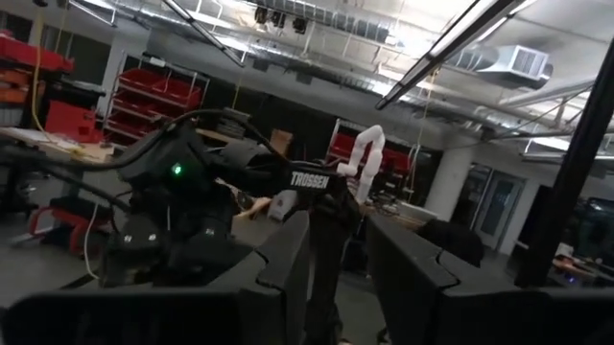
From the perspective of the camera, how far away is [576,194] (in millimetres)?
602

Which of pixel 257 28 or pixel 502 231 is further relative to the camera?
pixel 502 231

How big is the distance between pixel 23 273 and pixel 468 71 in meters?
4.20

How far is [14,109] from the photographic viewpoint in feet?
7.23

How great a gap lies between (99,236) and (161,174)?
8.769 ft

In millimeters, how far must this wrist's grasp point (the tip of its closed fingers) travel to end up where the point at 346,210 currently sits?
439

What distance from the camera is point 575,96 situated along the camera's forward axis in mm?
3374

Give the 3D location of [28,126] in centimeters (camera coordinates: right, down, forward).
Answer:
(-207.1, -35.7, 226.8)

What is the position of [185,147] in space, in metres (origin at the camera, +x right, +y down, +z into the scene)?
(-0.118, -0.027, 0.297)

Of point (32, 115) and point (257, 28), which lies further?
point (257, 28)

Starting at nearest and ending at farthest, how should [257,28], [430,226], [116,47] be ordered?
[430,226]
[257,28]
[116,47]

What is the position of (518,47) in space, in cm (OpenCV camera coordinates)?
(208.5, -127.3, 305.5)

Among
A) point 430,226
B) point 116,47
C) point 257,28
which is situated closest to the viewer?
point 430,226

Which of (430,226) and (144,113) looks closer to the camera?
(430,226)

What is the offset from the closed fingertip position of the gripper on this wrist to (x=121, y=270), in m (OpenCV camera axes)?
(-0.166, 0.061, 0.147)

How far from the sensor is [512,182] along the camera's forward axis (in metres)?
4.79

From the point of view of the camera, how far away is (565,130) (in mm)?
3774

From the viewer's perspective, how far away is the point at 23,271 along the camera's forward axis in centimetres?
197.6

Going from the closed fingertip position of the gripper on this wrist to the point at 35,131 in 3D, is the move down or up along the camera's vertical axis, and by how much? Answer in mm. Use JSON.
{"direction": "up", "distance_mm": 336}

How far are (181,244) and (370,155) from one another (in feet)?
6.82

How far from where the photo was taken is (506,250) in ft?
15.35

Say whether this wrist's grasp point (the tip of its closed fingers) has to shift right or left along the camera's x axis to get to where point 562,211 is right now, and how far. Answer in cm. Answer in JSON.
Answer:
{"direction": "right", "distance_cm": 49.3}

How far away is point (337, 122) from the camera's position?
4.32 m

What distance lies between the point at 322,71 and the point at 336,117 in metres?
0.73

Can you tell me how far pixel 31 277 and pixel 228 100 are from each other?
3309 millimetres

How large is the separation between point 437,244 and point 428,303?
219.2 centimetres

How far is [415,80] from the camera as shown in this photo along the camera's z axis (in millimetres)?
3255
